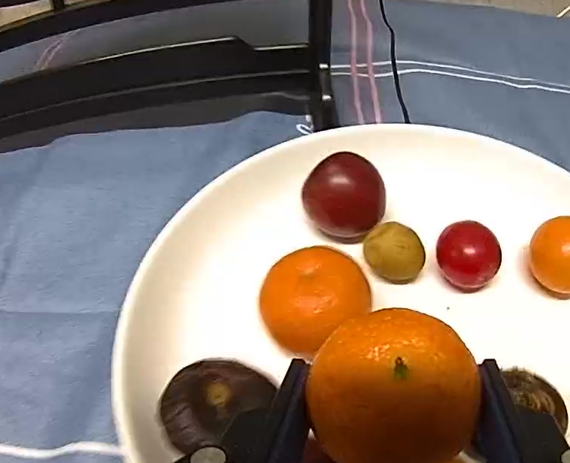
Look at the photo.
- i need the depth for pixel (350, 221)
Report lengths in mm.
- 217 mm
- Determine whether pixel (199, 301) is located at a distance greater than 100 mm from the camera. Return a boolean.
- true
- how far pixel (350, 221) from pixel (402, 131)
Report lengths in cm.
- 7.1 cm
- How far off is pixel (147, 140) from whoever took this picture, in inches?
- 12.6 in
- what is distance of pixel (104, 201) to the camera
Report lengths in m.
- 0.280 m
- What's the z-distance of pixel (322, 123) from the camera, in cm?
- 26.4 cm
